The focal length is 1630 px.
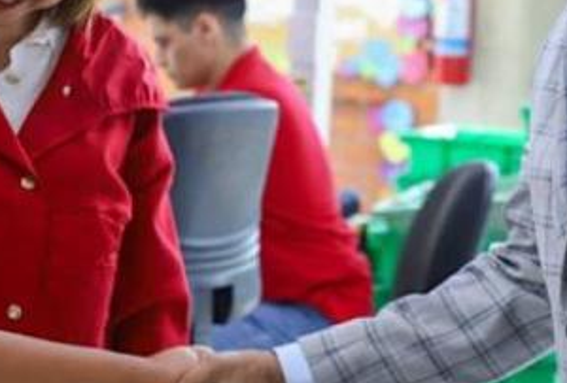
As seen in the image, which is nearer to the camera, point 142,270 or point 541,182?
point 541,182

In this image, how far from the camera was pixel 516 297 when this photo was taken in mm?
1922

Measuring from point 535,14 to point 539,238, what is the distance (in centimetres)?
394

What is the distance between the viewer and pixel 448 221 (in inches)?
154

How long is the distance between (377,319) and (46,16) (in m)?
0.55

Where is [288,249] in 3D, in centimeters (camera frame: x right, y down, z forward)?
(1, 14, 379)

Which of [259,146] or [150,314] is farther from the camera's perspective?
[259,146]

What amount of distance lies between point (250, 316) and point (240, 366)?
5.47ft

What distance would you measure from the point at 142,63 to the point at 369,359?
46cm

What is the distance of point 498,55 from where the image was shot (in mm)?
5677

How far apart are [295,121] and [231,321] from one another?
0.62 meters

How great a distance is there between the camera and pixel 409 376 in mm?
1954

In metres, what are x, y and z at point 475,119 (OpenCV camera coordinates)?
(0.67, -0.25, 5.78)

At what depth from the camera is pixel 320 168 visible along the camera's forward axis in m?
3.85

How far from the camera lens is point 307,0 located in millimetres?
4117

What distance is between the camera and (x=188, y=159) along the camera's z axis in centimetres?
305

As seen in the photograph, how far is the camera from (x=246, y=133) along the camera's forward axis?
317 cm

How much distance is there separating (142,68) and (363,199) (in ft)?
14.5

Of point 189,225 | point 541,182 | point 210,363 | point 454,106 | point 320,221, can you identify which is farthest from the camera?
point 454,106

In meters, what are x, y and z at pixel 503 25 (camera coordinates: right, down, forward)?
(0.75, -0.57, 5.63)

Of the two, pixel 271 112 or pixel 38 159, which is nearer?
pixel 38 159

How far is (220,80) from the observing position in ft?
12.9

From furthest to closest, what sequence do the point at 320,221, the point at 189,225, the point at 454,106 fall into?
1. the point at 454,106
2. the point at 320,221
3. the point at 189,225
